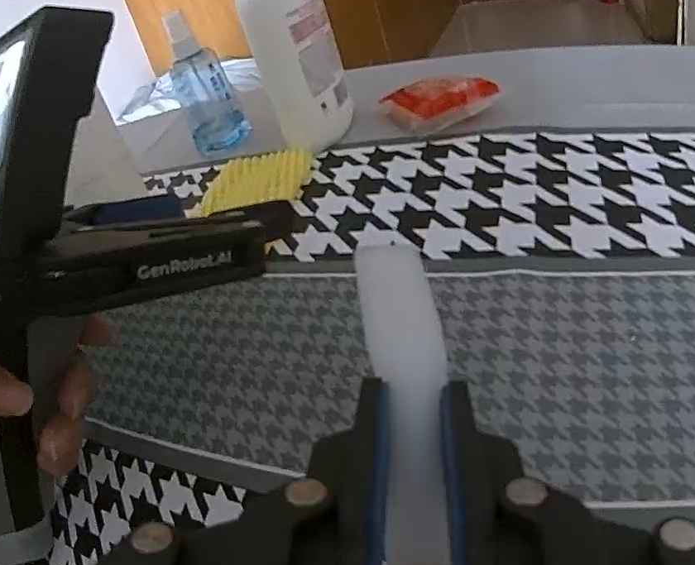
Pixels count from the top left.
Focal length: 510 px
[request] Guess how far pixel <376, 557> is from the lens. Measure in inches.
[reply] roughly 2.8 inches
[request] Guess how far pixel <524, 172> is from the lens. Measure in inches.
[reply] roughly 10.6 inches
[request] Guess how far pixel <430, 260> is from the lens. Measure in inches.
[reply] roughly 9.4 inches
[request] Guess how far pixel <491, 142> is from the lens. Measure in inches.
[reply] roughly 11.8 inches
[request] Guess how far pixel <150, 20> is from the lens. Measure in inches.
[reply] roughly 57.0 inches
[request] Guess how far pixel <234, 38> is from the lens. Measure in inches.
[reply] roughly 56.0 inches
